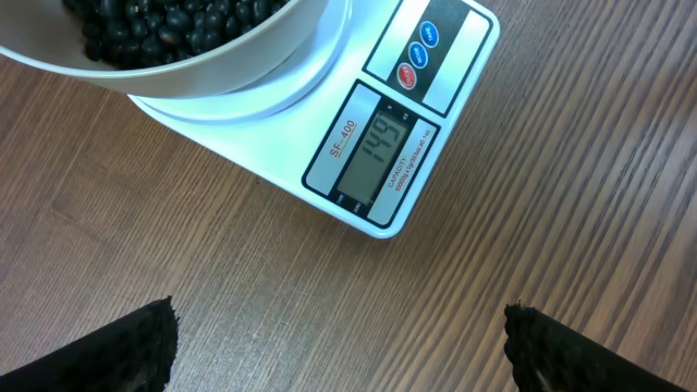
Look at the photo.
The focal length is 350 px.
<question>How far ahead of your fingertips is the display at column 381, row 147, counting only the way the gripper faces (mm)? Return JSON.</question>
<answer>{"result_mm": 122}</answer>
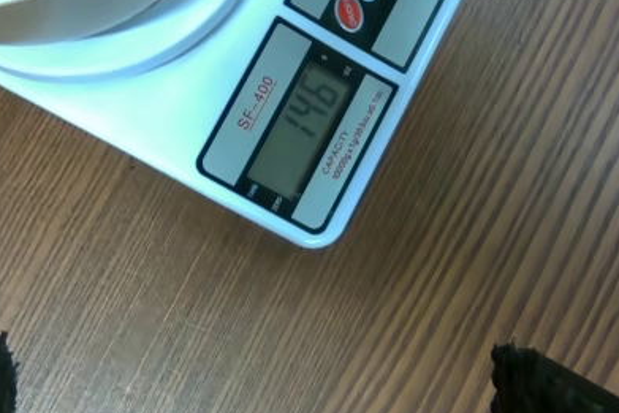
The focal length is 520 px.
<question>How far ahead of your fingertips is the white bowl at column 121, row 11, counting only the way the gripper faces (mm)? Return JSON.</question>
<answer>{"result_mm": 88}</answer>
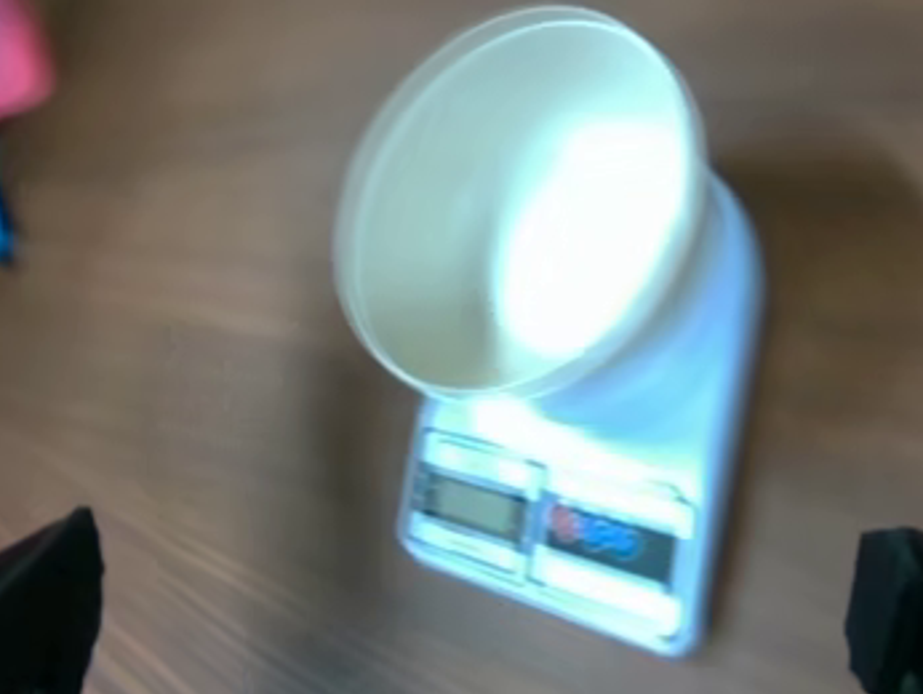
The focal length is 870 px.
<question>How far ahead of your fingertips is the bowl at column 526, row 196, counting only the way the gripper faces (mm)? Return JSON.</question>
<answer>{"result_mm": 323}</answer>
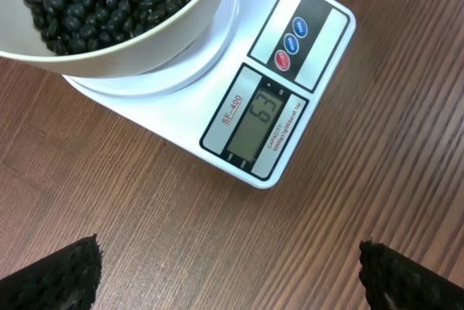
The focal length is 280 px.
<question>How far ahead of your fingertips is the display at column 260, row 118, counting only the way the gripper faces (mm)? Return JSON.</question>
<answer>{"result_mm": 120}</answer>
